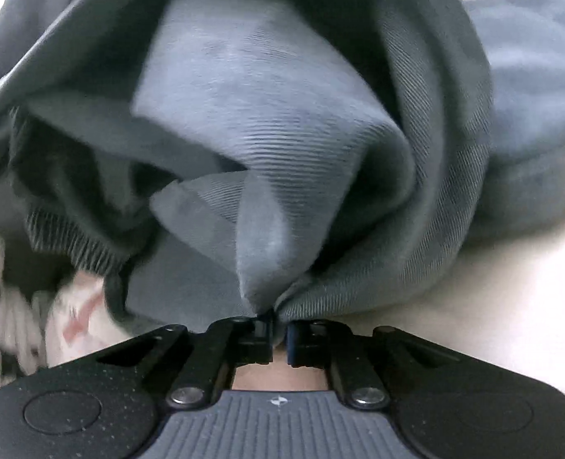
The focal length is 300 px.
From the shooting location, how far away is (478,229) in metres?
0.13

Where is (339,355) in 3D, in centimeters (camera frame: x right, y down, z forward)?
(1.5, 3.3, 7.5)

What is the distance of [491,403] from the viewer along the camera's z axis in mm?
46

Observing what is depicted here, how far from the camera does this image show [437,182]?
0.254 ft

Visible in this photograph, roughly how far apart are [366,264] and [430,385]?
4.2cm

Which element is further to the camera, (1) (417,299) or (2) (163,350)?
(1) (417,299)

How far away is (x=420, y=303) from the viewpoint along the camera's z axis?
14.2 cm

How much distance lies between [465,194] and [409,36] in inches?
1.87

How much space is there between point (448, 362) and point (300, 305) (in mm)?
53

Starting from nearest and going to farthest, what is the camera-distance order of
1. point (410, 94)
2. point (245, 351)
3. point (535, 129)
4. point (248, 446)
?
1. point (248, 446)
2. point (410, 94)
3. point (245, 351)
4. point (535, 129)

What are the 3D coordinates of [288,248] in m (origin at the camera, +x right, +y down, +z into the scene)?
(0.002, 0.005, 0.079)

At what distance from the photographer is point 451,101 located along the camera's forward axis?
7.0cm

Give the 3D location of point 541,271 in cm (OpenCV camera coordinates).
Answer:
(12.8, 2.0, 11.1)

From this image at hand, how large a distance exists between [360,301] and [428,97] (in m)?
0.07

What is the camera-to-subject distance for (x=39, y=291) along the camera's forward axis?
384 mm

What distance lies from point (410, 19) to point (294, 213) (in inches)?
2.44

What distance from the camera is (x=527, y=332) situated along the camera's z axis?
0.10 m

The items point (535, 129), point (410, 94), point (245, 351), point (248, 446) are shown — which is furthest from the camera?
point (535, 129)

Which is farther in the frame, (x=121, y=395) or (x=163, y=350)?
(x=163, y=350)

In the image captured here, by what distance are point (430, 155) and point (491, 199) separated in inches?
2.91

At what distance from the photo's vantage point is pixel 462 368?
0.06 meters

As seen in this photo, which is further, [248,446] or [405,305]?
[405,305]

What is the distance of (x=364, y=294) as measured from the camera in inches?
3.79
